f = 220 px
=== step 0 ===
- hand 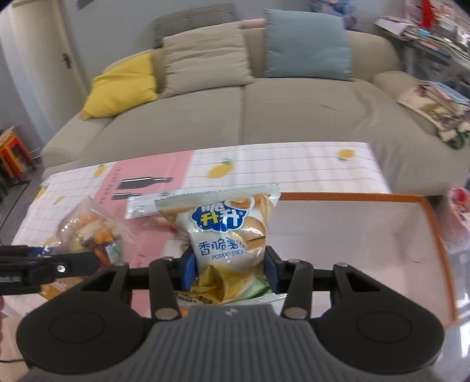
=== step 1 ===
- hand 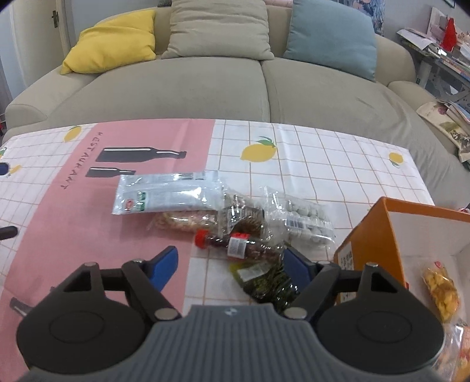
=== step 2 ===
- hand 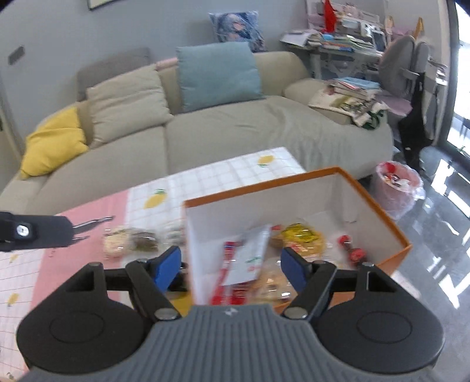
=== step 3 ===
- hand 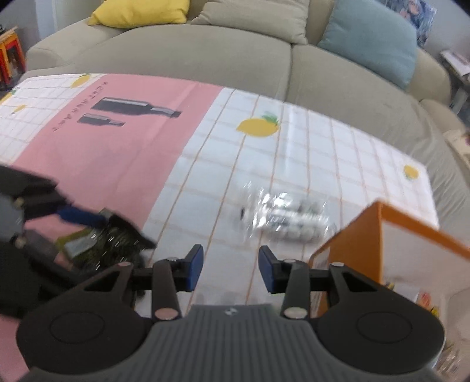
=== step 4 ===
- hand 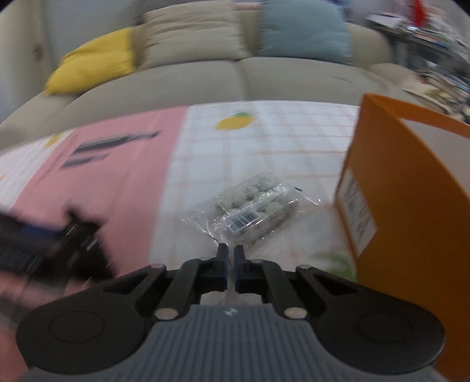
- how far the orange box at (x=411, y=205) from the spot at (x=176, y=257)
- 16.8 centimeters
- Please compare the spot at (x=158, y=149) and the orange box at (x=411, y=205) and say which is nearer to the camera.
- the orange box at (x=411, y=205)
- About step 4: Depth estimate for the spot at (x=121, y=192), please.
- 23.1 centimeters
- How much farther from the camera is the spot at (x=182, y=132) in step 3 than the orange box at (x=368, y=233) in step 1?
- 12.2 centimeters
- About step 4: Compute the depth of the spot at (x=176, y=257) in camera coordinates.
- 17.1 centimeters
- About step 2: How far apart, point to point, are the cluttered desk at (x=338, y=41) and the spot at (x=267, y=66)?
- 47.4 centimeters
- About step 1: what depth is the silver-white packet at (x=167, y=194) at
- 25.7 centimeters
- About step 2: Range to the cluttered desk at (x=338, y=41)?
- 88.4 centimeters
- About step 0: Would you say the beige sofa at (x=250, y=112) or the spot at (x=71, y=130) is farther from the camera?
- the spot at (x=71, y=130)
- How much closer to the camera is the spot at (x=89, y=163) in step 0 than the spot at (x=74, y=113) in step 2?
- 26.2 centimeters
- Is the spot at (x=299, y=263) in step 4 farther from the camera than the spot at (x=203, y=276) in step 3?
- no
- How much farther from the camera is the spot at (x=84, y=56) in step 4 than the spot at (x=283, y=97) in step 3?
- 24.8 centimeters
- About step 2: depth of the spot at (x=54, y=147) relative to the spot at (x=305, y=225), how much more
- 46.0 centimeters
